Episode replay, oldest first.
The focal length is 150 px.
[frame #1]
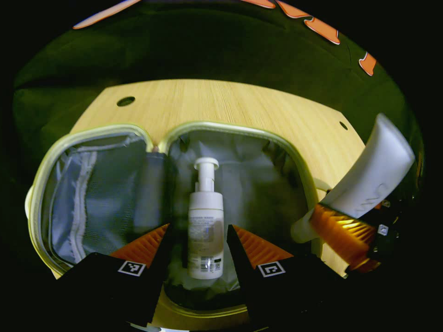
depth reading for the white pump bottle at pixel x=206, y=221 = 14.0 cm
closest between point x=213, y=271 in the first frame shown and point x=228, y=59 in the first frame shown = point x=213, y=271 in the first frame shown
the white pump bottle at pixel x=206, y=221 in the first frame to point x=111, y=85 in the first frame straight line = 57.3 cm
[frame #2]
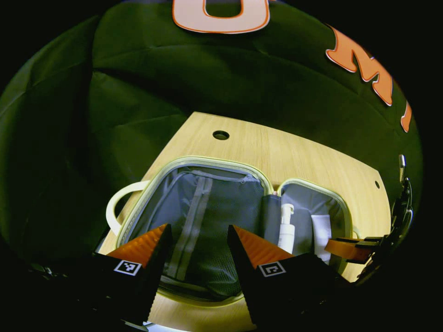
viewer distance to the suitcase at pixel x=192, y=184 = 31.0 cm
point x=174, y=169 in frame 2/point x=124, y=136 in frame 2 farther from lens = point x=124, y=136 in frame 2
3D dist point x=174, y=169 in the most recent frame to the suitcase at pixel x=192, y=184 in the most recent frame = 5.4 cm
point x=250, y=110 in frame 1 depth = 38.3 cm
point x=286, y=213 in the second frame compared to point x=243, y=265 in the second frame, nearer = point x=243, y=265 in the second frame
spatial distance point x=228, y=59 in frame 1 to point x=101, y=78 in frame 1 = 42.4 cm
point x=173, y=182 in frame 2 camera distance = 30.2 cm
